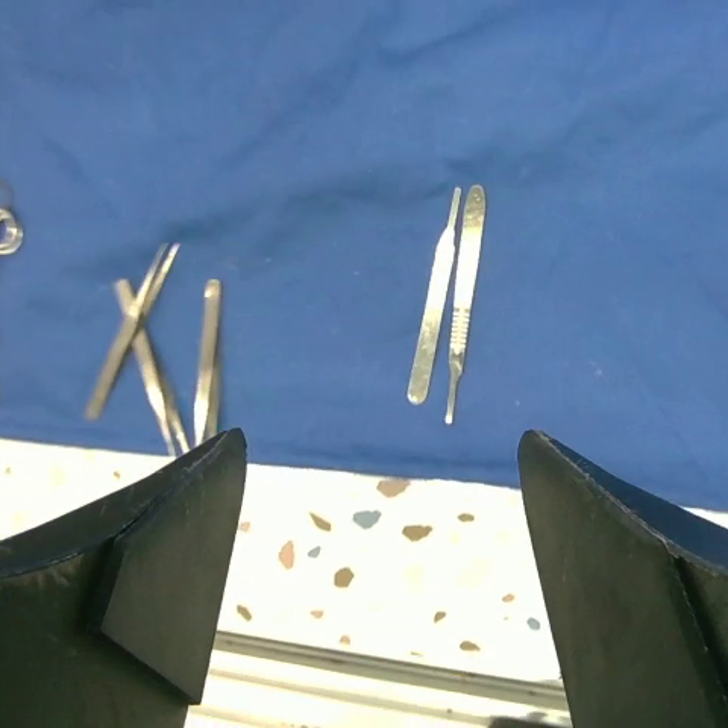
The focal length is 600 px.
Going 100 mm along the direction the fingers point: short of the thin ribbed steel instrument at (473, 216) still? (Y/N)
Y.
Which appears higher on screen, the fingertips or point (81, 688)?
The fingertips.
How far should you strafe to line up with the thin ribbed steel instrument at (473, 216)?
5.0 cm right.
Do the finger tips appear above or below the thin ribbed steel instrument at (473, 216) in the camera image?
Below.
